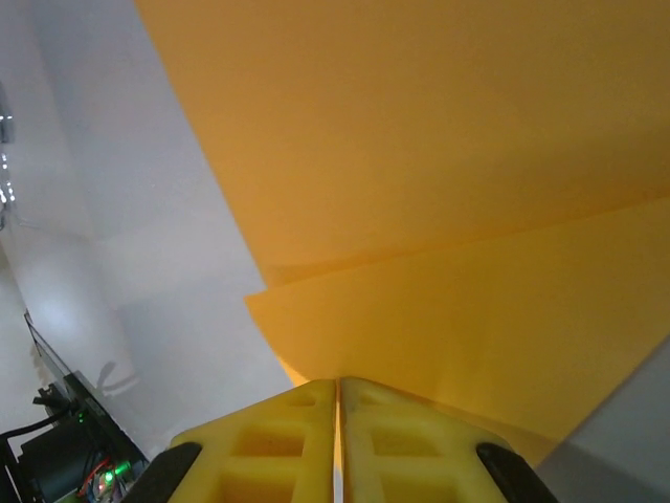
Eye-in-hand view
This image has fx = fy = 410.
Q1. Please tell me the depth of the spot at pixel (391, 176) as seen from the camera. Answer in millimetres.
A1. I'd say 81 mm.

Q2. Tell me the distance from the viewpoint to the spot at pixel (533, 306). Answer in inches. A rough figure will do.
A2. Its depth is about 3 in.

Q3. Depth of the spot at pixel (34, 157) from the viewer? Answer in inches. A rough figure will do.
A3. 11 in from the camera.

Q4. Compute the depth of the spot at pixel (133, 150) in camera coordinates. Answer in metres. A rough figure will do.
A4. 0.16 m.

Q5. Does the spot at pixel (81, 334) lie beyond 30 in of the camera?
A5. No.

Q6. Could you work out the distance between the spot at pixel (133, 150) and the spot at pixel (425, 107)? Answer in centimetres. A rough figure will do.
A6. roughly 13 cm

